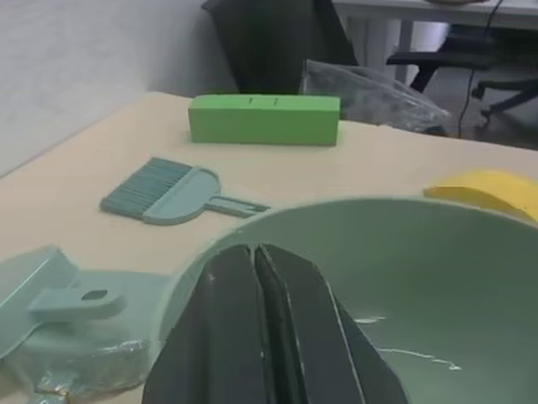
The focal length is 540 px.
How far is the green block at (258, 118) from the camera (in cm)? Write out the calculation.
Real size ~ 18.7 cm
Edges: (189, 117), (338, 121)
Size in pixels = sqrt((338 - 189)**2 + (121 - 117)**2) = 149 px
Depth = focal length * real size / size in pixels = 540 * 18.7 / 149 = 67.8 cm
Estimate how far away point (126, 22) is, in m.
0.766
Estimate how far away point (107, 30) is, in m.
0.741
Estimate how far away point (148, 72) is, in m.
0.825
